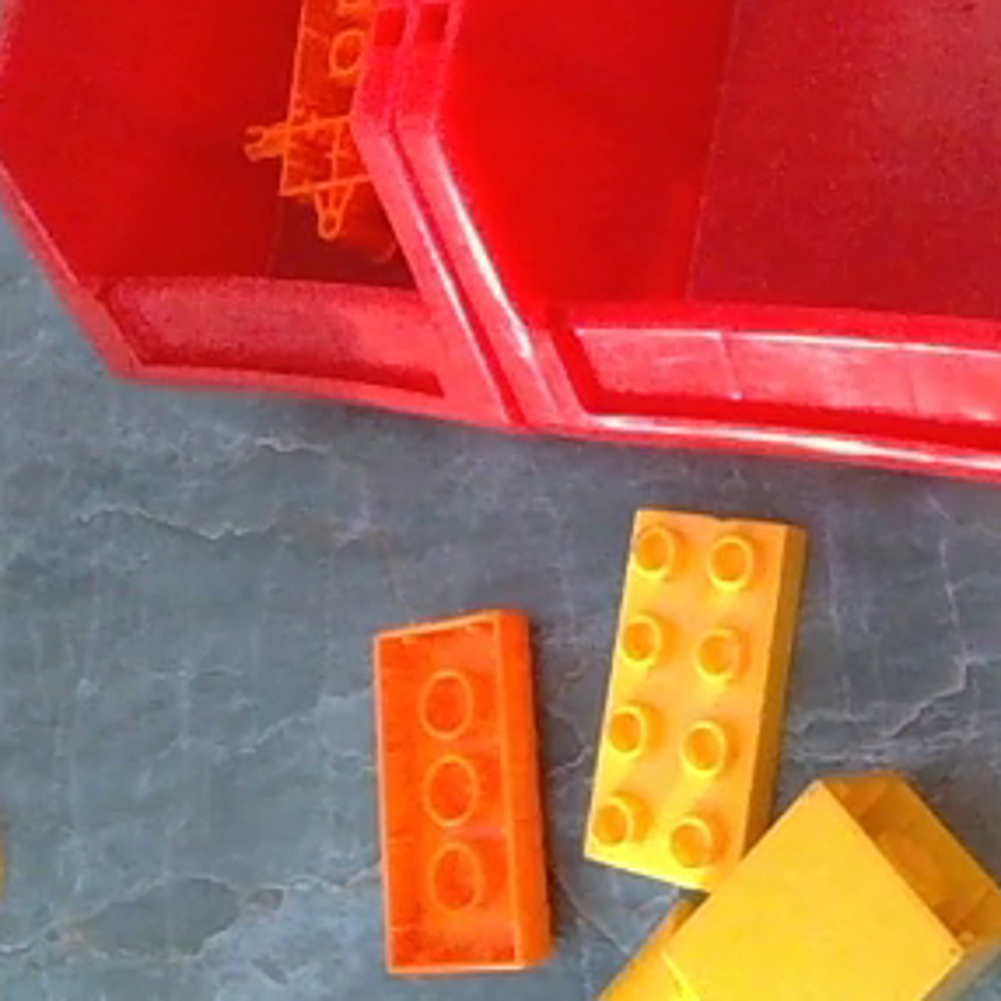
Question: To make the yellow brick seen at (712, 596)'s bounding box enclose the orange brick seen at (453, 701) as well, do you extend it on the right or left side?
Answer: left

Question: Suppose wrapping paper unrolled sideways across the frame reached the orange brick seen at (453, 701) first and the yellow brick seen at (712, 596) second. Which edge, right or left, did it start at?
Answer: left

